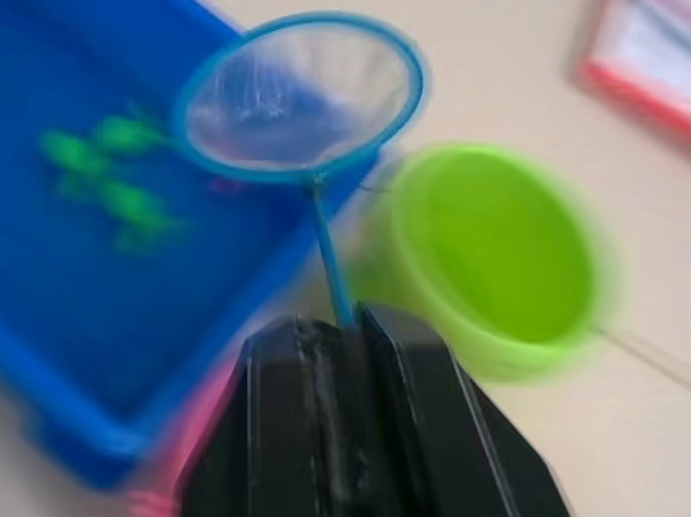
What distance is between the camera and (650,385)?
39.1 centimetres

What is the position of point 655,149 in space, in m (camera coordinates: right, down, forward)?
(0.234, -0.082, 0.512)

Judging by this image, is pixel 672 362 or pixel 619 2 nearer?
pixel 672 362

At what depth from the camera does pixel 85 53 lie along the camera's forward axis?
0.329m

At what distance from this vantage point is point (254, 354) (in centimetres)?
7.2

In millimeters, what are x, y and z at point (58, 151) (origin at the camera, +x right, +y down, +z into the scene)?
(-135, -51, 293)

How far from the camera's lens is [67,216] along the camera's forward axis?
0.915 feet

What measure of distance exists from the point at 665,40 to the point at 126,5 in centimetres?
46.9

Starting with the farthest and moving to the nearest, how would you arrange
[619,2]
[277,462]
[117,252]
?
[619,2] → [117,252] → [277,462]

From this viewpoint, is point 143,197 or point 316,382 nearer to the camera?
point 316,382

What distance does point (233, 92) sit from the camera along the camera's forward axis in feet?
0.650

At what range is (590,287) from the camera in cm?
29.0

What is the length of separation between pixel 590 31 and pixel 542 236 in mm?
327

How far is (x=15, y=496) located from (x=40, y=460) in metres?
0.016

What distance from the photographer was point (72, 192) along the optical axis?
28.5 centimetres

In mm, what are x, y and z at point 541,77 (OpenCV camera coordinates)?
(145, -135, 503)

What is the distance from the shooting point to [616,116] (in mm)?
515

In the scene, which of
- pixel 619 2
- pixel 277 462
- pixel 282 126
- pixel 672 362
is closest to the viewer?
pixel 277 462

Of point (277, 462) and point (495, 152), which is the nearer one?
point (277, 462)

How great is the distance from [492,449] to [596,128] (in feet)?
1.579

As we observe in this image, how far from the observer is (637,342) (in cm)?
40.5

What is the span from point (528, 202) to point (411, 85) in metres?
0.119
